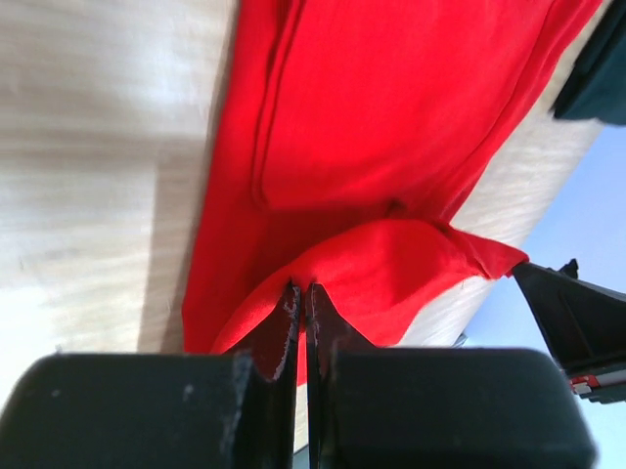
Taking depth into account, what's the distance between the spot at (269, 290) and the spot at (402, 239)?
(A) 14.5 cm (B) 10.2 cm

B

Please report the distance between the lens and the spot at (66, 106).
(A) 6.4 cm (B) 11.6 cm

B

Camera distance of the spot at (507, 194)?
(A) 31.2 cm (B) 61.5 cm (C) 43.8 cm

C

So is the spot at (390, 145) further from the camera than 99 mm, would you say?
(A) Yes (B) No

A

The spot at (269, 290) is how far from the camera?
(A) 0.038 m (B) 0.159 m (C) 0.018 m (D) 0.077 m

B

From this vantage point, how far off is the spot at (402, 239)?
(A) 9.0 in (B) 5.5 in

A

